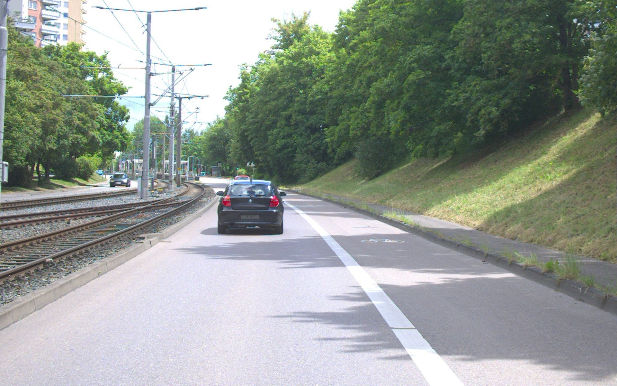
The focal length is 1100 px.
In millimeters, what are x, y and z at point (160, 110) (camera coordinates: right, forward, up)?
(-8351, 63051, 4476)

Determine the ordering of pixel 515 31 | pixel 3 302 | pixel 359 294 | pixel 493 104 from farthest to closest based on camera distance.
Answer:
pixel 493 104 > pixel 515 31 > pixel 359 294 > pixel 3 302

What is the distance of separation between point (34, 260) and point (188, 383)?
42.2ft

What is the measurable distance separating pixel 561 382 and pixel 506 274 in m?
8.95

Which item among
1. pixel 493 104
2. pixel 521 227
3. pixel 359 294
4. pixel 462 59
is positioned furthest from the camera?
pixel 462 59

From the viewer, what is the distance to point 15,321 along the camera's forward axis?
35.7 ft

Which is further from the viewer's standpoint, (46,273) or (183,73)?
(183,73)

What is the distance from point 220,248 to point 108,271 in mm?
6866

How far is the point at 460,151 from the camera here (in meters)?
58.8

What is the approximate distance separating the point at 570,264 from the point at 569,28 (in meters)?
30.2

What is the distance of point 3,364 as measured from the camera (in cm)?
888

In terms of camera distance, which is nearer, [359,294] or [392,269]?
[359,294]

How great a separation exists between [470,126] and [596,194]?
2673 centimetres

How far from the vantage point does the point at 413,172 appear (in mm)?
63981

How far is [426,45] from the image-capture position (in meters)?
53.3

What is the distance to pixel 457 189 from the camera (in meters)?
43.5

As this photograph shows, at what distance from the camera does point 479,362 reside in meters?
9.09

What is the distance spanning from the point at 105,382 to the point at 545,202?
69.6ft

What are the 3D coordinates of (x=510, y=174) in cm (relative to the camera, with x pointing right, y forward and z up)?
(734, 3962, 51)

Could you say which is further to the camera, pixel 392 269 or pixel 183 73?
pixel 183 73

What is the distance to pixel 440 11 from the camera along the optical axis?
185ft

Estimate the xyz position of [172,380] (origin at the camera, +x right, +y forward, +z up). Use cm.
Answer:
(-100, 820, -141)

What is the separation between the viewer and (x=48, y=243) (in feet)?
79.6
